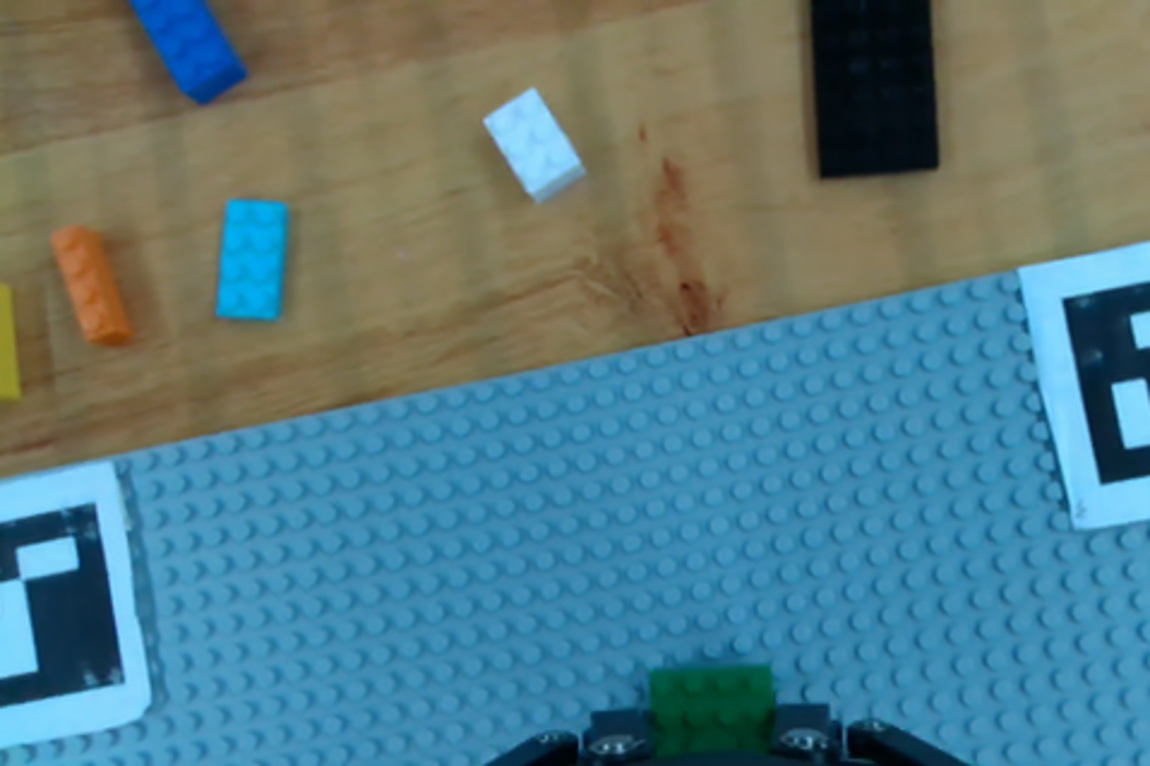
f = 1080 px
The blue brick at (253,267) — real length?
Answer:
Around 3.1 cm long.
